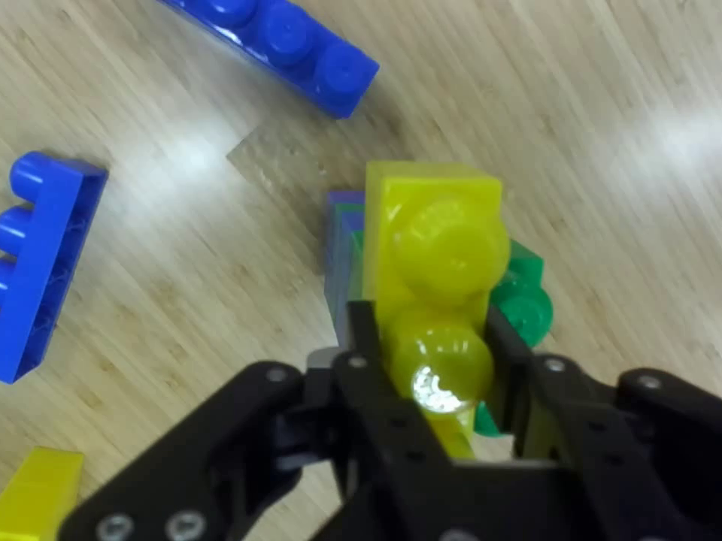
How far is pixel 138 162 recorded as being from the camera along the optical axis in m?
0.306

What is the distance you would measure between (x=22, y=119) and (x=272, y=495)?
27.4cm

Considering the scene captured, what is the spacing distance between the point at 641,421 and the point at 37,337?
316 mm

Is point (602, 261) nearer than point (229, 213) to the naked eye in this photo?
No

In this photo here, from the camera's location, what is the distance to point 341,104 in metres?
0.274

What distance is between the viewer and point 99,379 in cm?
33.6

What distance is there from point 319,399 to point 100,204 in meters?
0.245

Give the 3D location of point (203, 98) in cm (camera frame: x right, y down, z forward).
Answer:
(-8.8, -9.6, 30.3)

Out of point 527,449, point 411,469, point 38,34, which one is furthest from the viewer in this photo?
point 38,34

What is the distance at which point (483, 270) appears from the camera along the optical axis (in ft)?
0.463

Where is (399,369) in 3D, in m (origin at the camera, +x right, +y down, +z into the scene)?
(0.010, 0.025, 0.141)

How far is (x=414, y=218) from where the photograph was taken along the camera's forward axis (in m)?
0.142

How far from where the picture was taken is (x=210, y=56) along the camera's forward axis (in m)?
0.298

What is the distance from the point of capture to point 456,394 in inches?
5.57

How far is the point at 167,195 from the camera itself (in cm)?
31.3

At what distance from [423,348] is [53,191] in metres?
0.227

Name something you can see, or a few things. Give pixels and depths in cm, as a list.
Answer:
- yellow top brick (435, 288): 14.3 cm
- tipped blue block (37, 264): 28.2 cm

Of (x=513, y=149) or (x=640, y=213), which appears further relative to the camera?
(x=640, y=213)
